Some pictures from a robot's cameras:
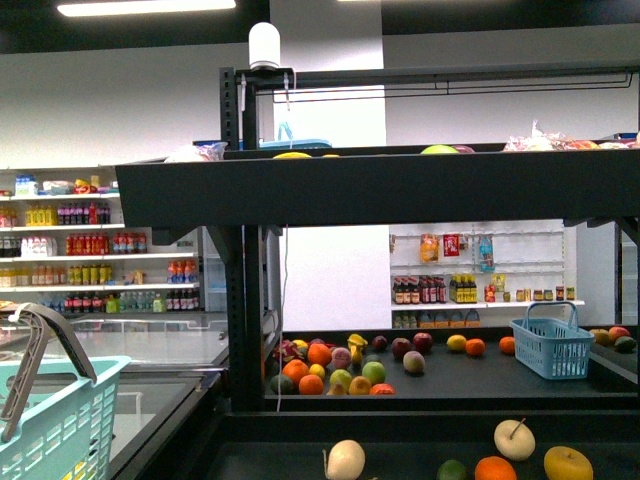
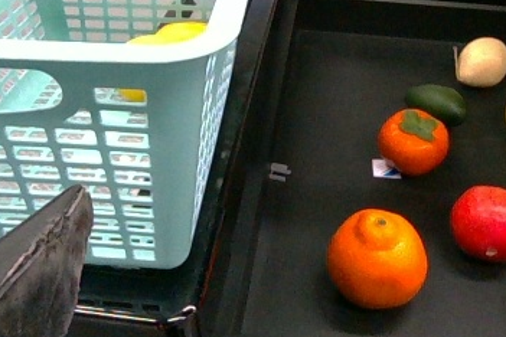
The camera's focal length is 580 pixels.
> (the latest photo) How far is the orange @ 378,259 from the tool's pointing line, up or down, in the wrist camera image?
Down by 32.2 cm.
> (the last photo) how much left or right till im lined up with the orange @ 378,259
Right by 9.0 cm.
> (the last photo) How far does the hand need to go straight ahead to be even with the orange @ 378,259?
29.2 cm.
